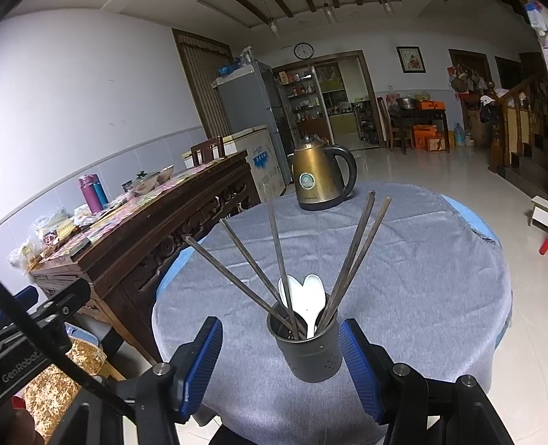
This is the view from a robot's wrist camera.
Input: How far off is the holder at (309, 353) from whoever took this picture in feet?
Output: about 0.8 feet
Input: Which is at less depth: the chopsticks at (349, 255) or the spot at pixel (443, 143)?
Output: the chopsticks at (349, 255)
Input: Give me the depth of the spot at pixel (167, 66). Give it in feet.
Output: about 6.8 feet
Input: From where this photo was taken, how far away is the spot at pixel (389, 170) in feet?
Output: about 9.4 feet
Input: what depth is the spot at pixel (170, 177) at
Give it in feet.
Output: about 4.0 feet
Input: Check whether the distance from the camera to the spot at pixel (292, 92) is below 34 feet. Reply YES or NO.
Output: YES
